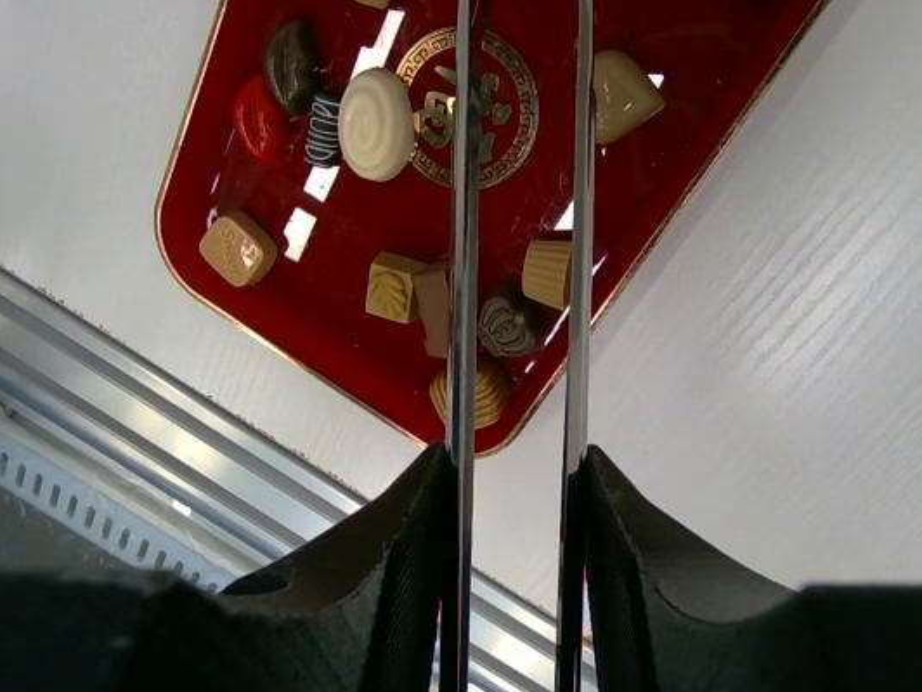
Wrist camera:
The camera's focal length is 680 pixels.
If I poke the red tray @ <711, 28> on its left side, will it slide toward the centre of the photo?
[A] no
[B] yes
A
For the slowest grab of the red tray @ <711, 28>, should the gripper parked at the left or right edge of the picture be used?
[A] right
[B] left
B
